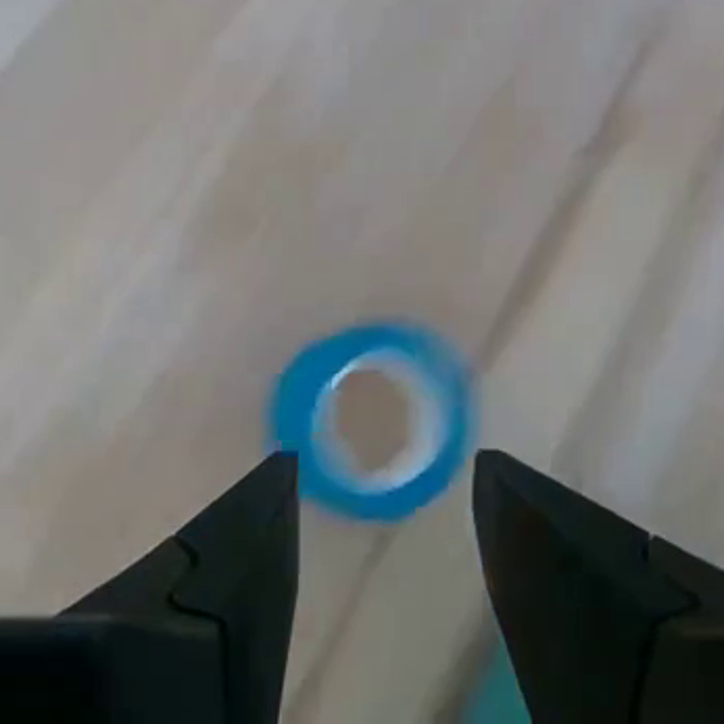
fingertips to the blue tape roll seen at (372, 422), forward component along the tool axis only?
4.2 inches
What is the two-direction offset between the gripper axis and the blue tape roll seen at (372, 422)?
0.3 inches to the right, then 1.7 inches down
